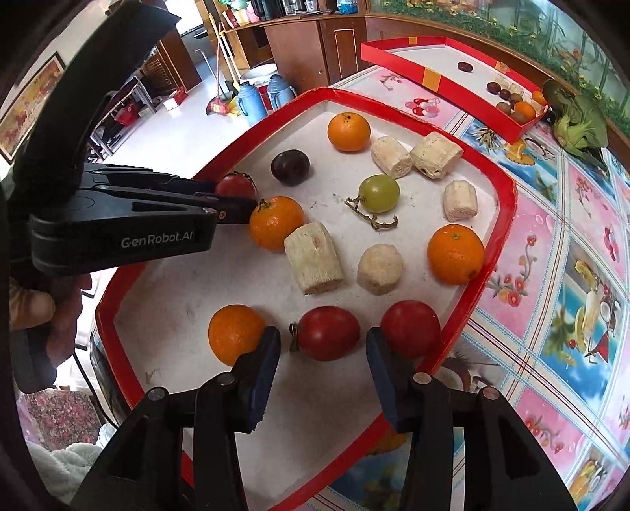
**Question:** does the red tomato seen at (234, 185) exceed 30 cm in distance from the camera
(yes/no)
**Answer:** No

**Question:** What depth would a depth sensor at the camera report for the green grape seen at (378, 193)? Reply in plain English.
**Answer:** The distance from the camera to the green grape seen at (378, 193) is 14.5 cm.

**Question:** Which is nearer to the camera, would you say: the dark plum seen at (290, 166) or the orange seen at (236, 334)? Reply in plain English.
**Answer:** Looking at the dark plum seen at (290, 166) and the orange seen at (236, 334), the camera sits closer to the orange.

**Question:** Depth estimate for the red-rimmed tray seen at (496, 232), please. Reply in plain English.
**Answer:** The range from the camera to the red-rimmed tray seen at (496, 232) is 13.5 cm.

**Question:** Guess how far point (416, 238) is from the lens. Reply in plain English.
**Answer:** The distance between the lens and point (416, 238) is 15.4 cm.

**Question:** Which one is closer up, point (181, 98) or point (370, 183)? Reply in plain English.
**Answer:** For point (181, 98) versus point (370, 183), closer to the camera is point (370, 183).

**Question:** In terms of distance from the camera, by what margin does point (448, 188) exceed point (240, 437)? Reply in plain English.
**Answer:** Point (448, 188) is more remote from the camera than point (240, 437) by 2.5 cm.

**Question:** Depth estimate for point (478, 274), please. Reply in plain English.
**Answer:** The camera sees point (478, 274) at a depth of 12.3 cm.

